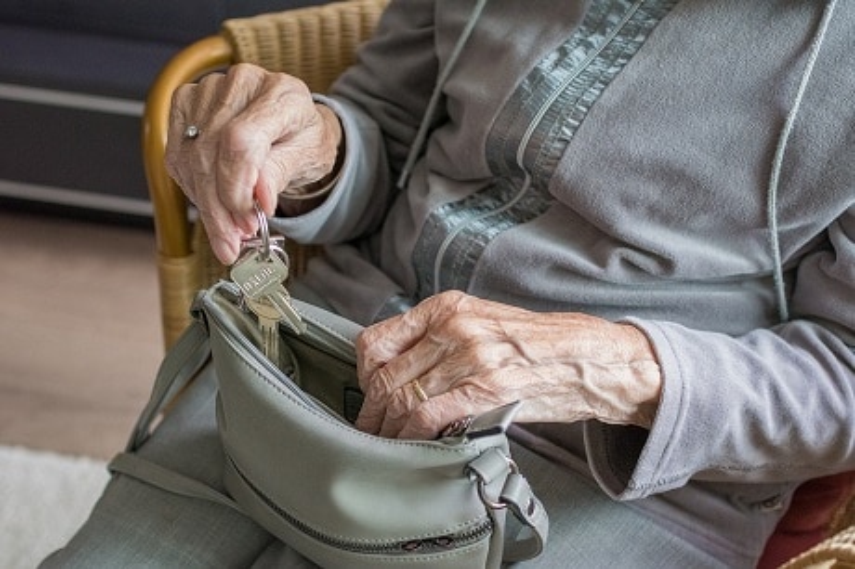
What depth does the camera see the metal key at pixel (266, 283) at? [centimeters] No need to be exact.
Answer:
107 cm
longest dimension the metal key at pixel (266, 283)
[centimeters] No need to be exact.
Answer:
6 cm
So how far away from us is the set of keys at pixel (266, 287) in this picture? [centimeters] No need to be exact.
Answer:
107 cm
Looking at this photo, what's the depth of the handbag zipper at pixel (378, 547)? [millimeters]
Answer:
1047 mm
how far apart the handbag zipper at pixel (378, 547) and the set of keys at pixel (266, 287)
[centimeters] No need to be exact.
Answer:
17 cm
